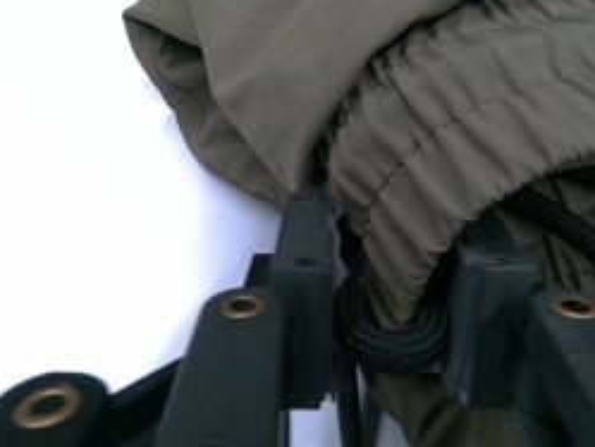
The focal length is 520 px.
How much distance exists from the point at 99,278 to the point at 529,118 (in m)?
0.132

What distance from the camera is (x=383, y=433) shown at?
5.56 inches

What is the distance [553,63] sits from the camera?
8.1 centimetres

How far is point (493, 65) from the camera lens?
82 mm

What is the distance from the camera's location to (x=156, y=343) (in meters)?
0.152

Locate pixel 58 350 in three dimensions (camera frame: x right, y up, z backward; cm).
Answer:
(-6.7, -3.6, -15.3)

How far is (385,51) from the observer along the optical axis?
0.308 ft

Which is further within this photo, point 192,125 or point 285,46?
point 192,125

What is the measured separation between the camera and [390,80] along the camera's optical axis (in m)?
0.091

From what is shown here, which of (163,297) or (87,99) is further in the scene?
(87,99)

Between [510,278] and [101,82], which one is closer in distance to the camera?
[510,278]

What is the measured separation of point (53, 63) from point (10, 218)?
69 millimetres

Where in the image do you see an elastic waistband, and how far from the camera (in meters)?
[577,65], 0.081 meters

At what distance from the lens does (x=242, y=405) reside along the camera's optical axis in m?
0.057

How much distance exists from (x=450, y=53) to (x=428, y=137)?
14mm

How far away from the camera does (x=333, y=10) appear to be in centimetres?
9.9

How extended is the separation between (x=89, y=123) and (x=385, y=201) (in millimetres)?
141

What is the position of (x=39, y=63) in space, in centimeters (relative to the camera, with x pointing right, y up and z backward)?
(-9.9, 6.2, -20.7)
